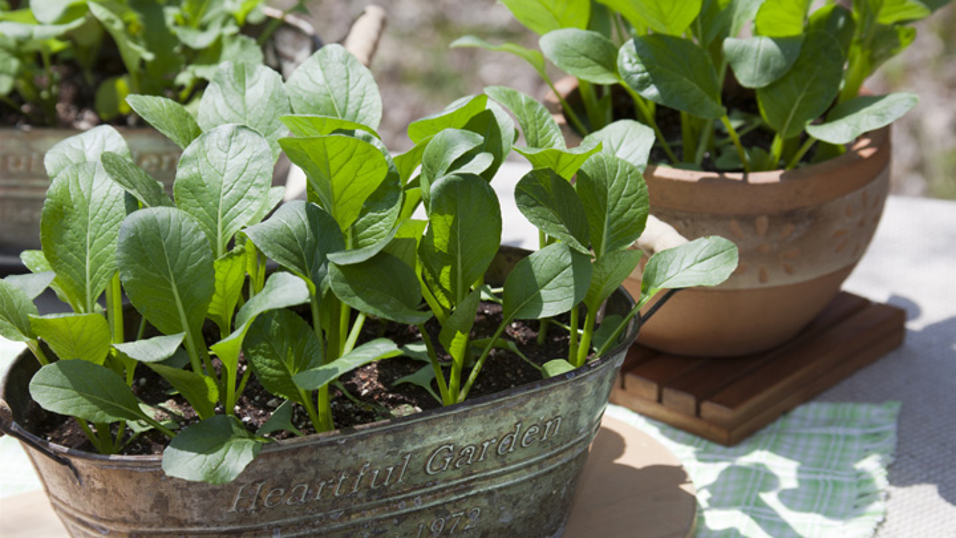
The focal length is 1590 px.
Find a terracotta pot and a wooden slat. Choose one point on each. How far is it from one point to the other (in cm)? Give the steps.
Terracotta pot: pixel (770, 246), depth ≈ 87.9 cm
Wooden slat: pixel (736, 368), depth ≈ 93.5 cm
Gap across the image ≈ 7.2 cm
Depth gap = 93.5 − 87.9 = 5.6 cm
Straight-line distance = √(gap across the image² + depth gap²) = √(7.2² + 5.6²) = 9.1 cm
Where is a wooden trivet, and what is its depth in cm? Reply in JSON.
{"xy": [757, 375], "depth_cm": 92.3}
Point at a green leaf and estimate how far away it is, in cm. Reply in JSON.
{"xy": [82, 230], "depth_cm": 70.8}
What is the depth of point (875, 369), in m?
0.974
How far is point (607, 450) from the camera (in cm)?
84.9
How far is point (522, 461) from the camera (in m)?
0.706
